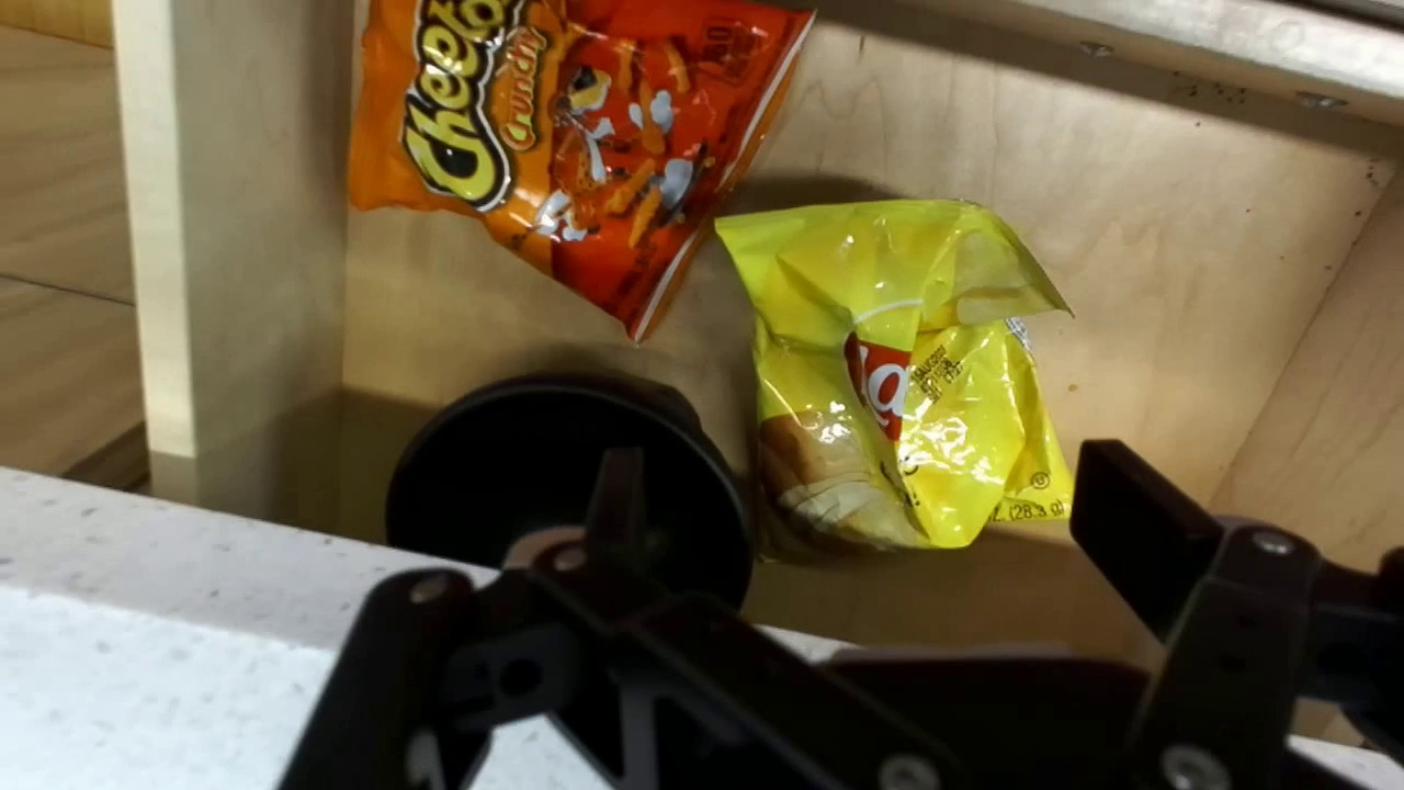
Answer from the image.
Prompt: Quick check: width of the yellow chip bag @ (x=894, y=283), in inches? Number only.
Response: 4.0

